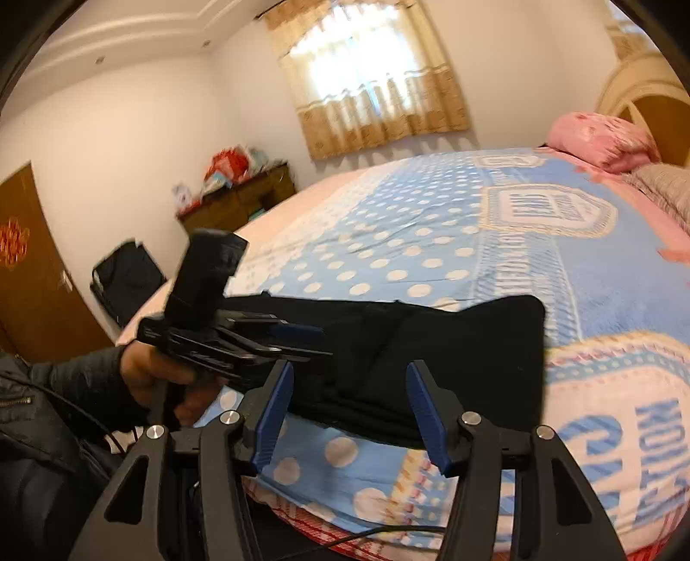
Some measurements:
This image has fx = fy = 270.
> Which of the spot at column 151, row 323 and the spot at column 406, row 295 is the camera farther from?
spot at column 406, row 295
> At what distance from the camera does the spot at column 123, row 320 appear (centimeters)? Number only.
151.7
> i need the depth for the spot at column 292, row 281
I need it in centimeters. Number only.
48.3
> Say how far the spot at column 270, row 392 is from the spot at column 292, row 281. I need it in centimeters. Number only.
40.5
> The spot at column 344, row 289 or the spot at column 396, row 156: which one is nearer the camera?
spot at column 344, row 289
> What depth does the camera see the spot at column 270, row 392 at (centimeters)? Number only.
9.0
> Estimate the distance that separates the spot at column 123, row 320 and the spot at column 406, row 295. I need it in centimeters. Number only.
219.1
